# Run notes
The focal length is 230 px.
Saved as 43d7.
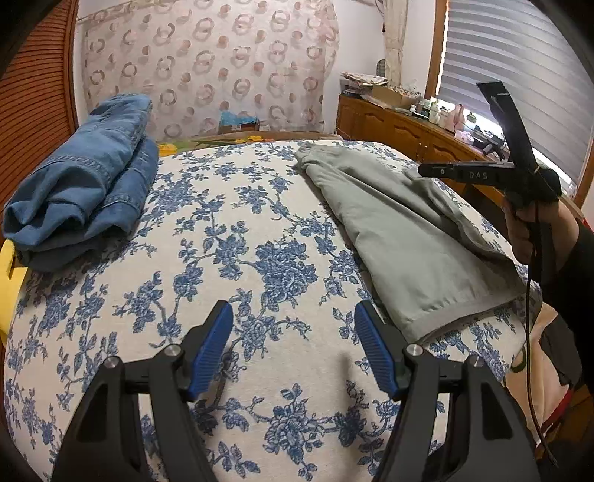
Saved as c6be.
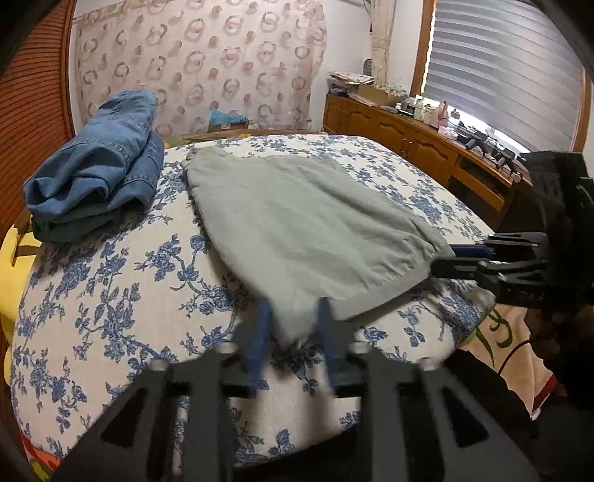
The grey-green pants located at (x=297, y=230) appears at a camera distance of 195 millimeters.
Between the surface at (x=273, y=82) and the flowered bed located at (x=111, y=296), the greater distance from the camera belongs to the surface at (x=273, y=82).
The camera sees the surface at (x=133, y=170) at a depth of 213 millimeters.
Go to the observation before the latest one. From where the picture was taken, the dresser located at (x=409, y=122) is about 1281 millimeters away.
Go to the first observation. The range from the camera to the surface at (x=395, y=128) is 1415 millimeters.
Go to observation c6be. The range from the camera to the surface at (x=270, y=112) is 1883 millimeters.
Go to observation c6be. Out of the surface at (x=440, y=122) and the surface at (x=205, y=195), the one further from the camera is the surface at (x=440, y=122).
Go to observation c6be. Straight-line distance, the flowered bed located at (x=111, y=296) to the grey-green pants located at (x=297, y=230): 174 millimeters.
